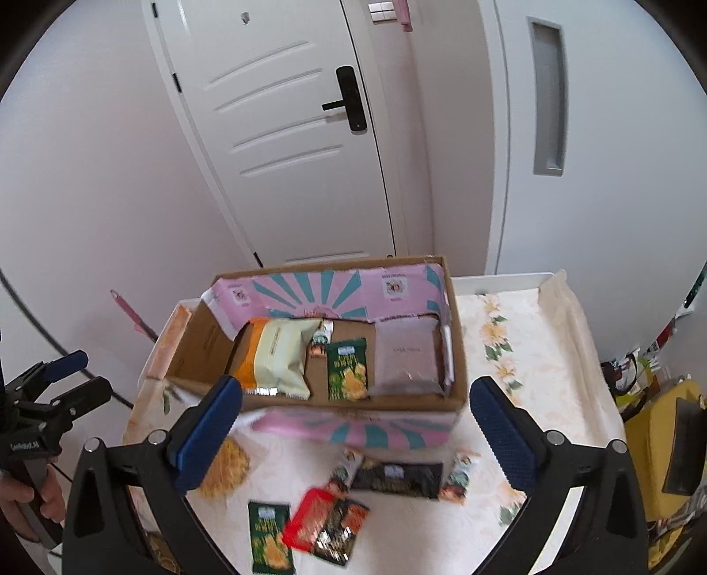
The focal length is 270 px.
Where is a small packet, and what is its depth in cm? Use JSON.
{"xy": [347, 380], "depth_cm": 30.6}
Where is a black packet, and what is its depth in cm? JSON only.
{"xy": [413, 480], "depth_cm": 21.8}
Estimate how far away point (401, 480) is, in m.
0.220
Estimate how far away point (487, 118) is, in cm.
22.6
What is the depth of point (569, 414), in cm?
21.5
